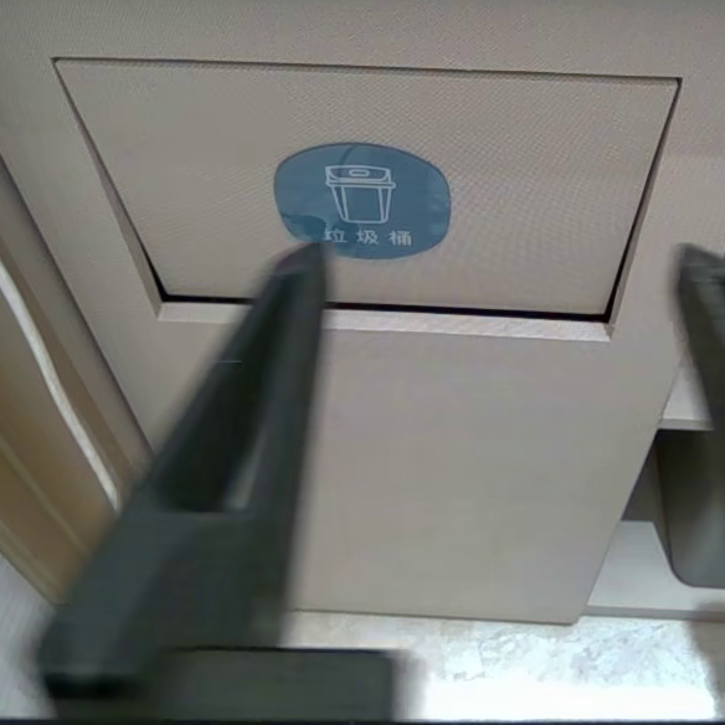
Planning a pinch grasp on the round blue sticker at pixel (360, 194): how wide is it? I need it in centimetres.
9.8 centimetres
